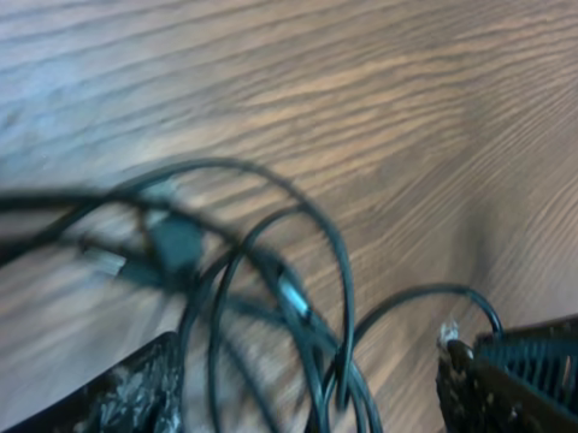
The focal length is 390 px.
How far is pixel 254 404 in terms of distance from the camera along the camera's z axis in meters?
0.178

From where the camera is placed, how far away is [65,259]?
0.448 feet

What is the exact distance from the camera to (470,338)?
27.8 centimetres

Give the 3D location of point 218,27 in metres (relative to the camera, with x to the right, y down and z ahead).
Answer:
(-0.029, -0.079, 0.165)

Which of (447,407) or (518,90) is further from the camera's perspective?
(518,90)

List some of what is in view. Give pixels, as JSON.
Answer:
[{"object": "cables", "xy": [177, 247]}]

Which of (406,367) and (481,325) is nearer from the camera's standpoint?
(406,367)

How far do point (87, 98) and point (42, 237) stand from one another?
0.162 feet

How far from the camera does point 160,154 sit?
0.502ft

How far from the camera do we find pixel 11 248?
0.128 meters

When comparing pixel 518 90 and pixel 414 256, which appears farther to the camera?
pixel 518 90

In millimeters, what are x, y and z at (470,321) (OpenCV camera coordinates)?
(133, 77, 277)

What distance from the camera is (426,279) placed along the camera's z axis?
246 millimetres

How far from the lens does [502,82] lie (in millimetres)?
297

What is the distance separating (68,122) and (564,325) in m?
0.243

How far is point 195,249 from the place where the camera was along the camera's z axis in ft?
0.530

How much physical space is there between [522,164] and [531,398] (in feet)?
1.013

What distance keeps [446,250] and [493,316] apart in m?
0.084
